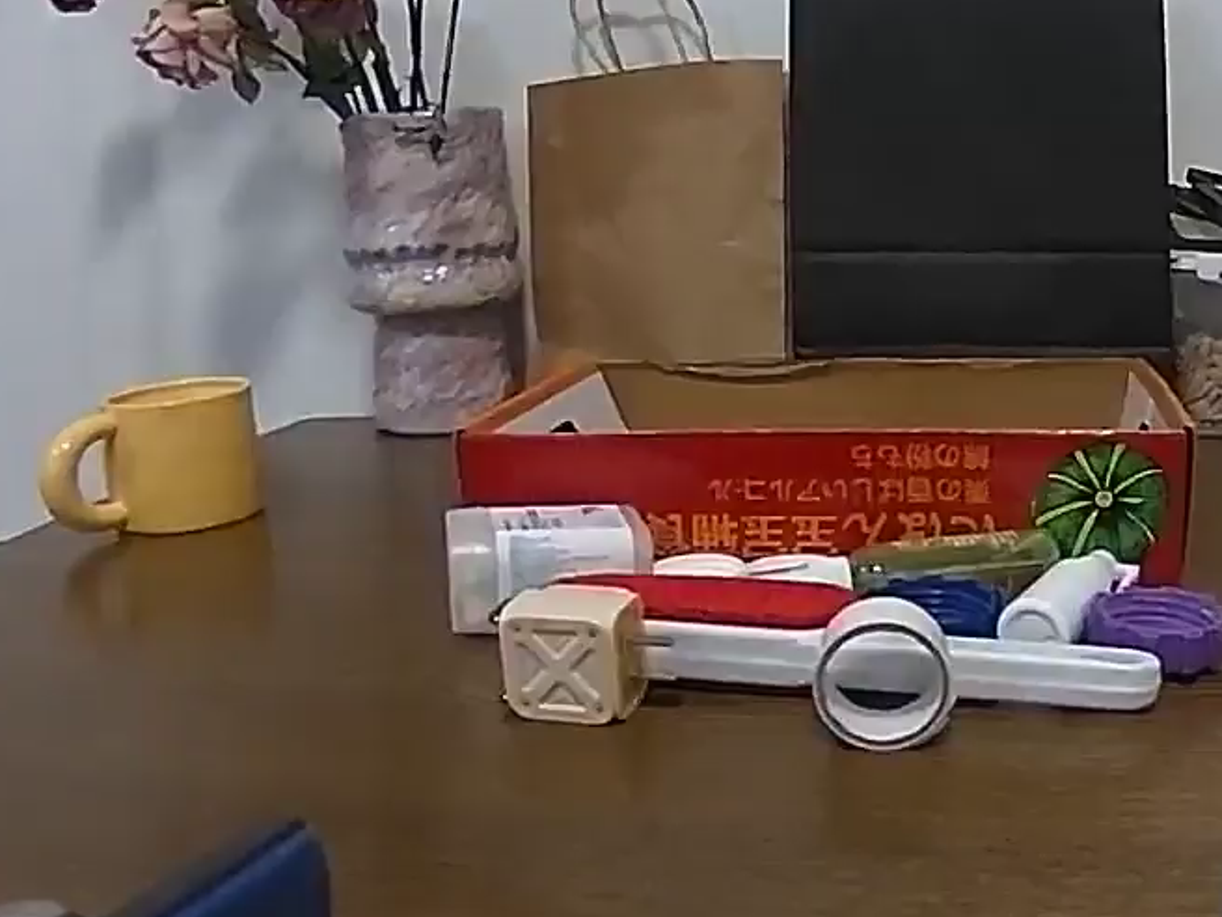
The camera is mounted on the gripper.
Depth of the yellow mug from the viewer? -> 0.736 m
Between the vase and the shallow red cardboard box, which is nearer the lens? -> the shallow red cardboard box
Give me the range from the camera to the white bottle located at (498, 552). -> 0.546 m
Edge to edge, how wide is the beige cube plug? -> 0.050 m
